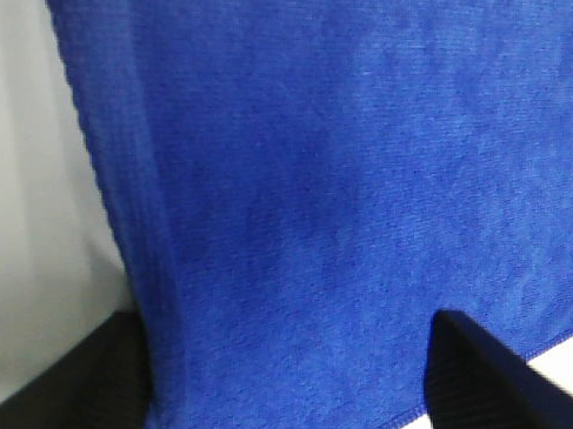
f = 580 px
The z-distance from the camera to the towel at pixel (357, 181) is 15 centimetres.
Ranking pixel (182, 160) and pixel (327, 282) by depth, the farther comes out as pixel (327, 282).
Pixel (294, 286) has a depth from the camera of 15 centimetres.
Looking through the camera, pixel (164, 356) is about 13 centimetres away.
Pixel (106, 136) appears at a camera distance of 10 centimetres.
